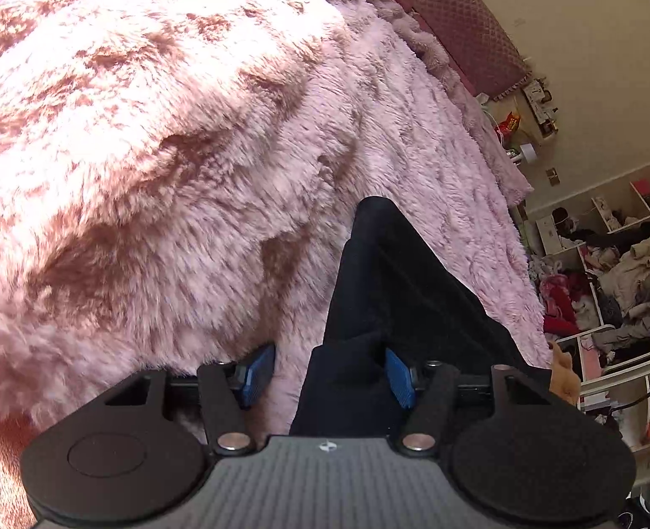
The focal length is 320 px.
spatial distance the surface at 66,383 to the surface at 294,342 - 94 mm.
pink bed in view - Yes.
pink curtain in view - No.
